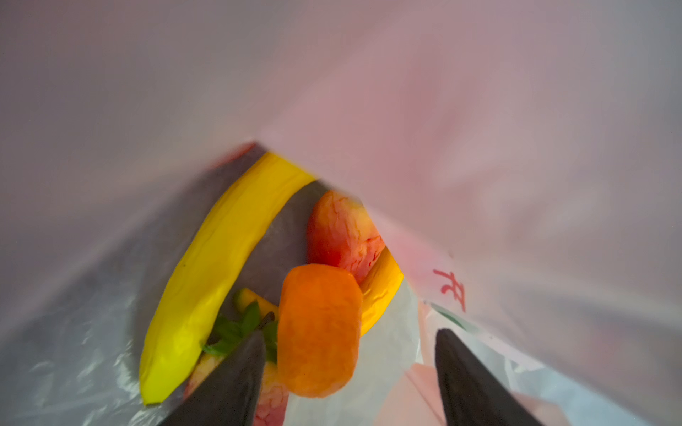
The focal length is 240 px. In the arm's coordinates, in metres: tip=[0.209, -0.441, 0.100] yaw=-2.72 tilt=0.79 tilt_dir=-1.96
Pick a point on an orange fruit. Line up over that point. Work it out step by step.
Orange fruit: pixel (319, 331)
Spot straight below the gripper: (320, 329)
Error right in the picture ~ 0.000 m
Error up in the picture ~ -0.001 m
Picture right, in the arm's axes = (cos(yaw), sin(yaw)) = (cos(-2.72), sin(-2.72)) = (-0.912, -0.409)
Picture up, in the arm's axes = (-sin(yaw), cos(yaw)) = (0.409, -0.912)
Move = error right * picture right + error up * picture up = 0.000 * (-0.912, -0.409) + (-0.001) * (0.409, -0.912) = (0.000, 0.001) m
New position = tip + move = (0.209, -0.441) + (0.000, 0.001) = (0.209, -0.440) m
Distance to move = sqrt(0.000**2 + 0.001**2) = 0.001 m
Already lined up (within 0.02 m)? 0.001 < 0.02, so yes
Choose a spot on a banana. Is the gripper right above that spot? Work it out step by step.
Banana: pixel (221, 265)
Spot straight below the gripper: (320, 329)
Error right in the picture ~ -0.036 m
Error up in the picture ~ 0.026 m
Picture right, in the arm's axes = (cos(yaw), sin(yaw)) = (cos(-2.72), sin(-2.72)) = (-0.912, -0.409)
Picture up, in the arm's axes = (-sin(yaw), cos(yaw)) = (0.409, -0.912)
Move = error right * picture right + error up * picture up = -0.036 * (-0.912, -0.409) + 0.026 * (0.409, -0.912) = (0.043, -0.009) m
New position = tip + move = (0.209, -0.441) + (0.043, -0.009) = (0.252, -0.450) m
Distance to move = sqrt(0.043**2 + (-0.009)**2) = 0.044 m
Lined up (within 0.02 m)? 0.044 >= 0.02, so no
